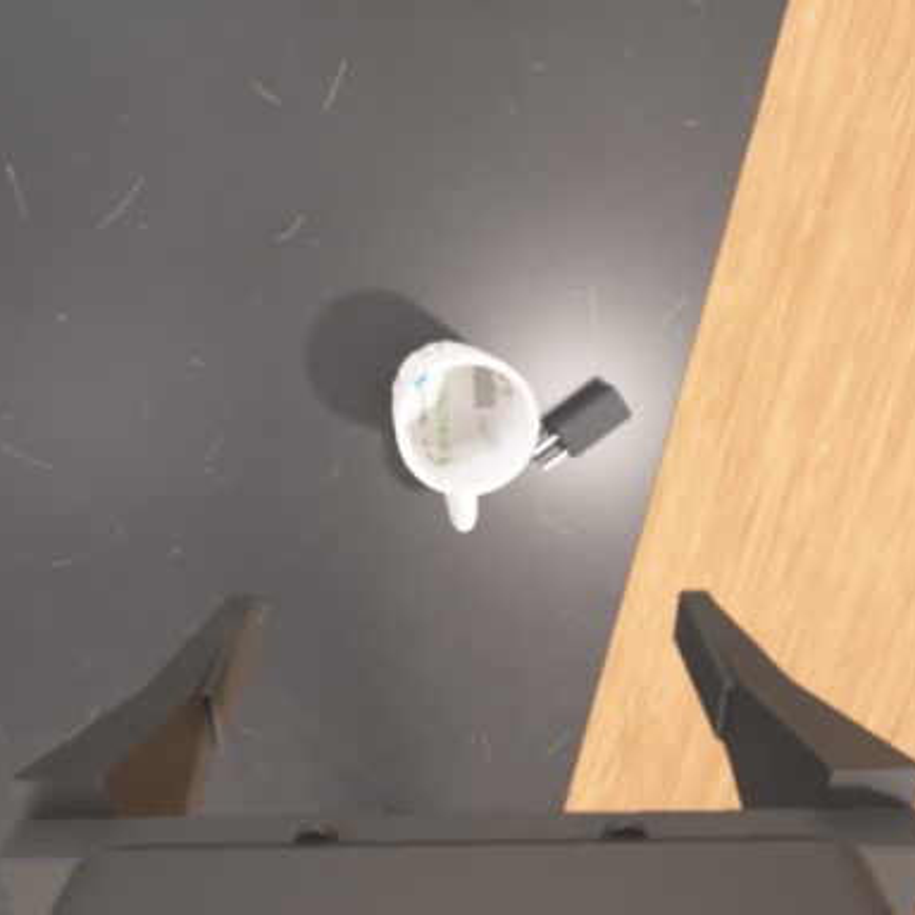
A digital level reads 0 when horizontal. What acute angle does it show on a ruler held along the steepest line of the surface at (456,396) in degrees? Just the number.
0

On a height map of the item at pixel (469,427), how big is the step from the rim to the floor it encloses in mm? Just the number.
73

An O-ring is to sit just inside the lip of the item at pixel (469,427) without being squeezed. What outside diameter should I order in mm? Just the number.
66

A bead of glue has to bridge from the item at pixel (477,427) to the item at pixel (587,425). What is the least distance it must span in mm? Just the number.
30

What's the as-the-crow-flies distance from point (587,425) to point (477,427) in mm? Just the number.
68

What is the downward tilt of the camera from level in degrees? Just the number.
71

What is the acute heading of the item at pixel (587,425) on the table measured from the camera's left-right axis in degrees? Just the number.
36

